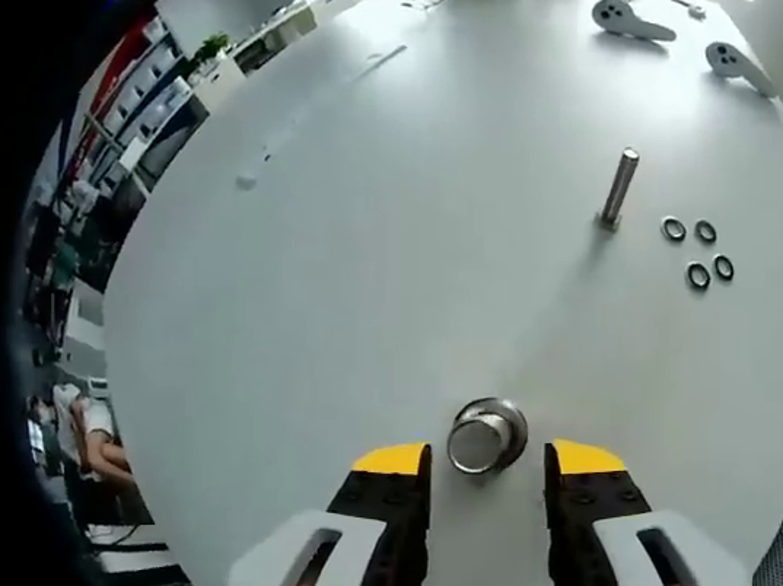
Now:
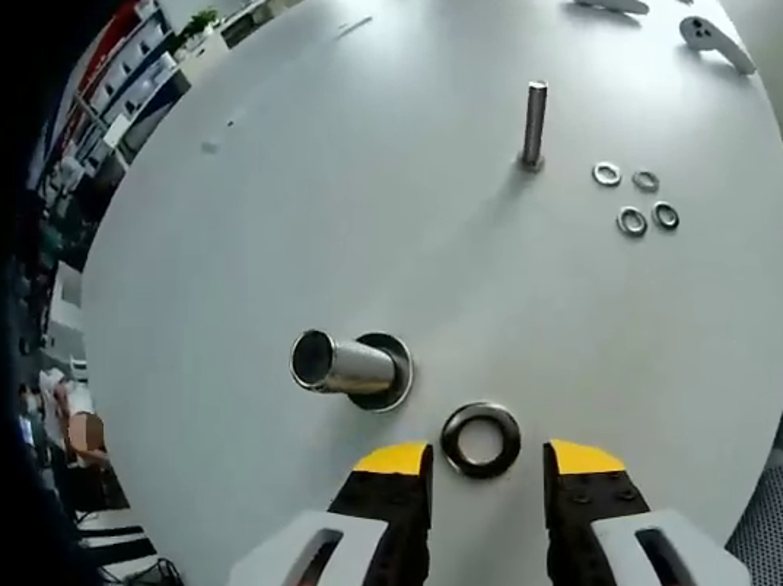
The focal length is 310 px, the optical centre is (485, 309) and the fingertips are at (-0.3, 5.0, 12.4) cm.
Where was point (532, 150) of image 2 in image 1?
[613, 210]
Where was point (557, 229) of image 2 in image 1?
[638, 286]
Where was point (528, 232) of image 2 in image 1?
[613, 290]
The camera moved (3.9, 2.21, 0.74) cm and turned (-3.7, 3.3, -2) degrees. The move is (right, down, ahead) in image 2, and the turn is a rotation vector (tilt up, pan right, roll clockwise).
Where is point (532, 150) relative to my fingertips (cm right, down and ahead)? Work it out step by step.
Same point in image 1: (613, 210)
Lens distortion: too large to triangulate
Depth by eye: about 15.3 cm
Right of the camera: about 2.6 cm
Down from the camera: about -8.7 cm
From the fingertips = (right, down, depth) - fingertips = (2.6, -8.7, 15.3) - (-0.3, 5.0, 12.4) = (2.9, -13.7, 2.9) cm
Would the fingertips close on that exact spot? no
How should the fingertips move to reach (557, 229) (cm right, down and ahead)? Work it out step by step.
Same point in image 1: (638, 286)
Lens distortion: too large to triangulate
Depth by eye: about 15.6 cm
Right of the camera: about 3.8 cm
Down from the camera: about -4.2 cm
From the fingertips = (right, down, depth) - fingertips = (3.8, -4.2, 15.6) - (-0.3, 5.0, 12.4) = (4.1, -9.2, 3.2) cm
Would the fingertips close on that exact spot? no
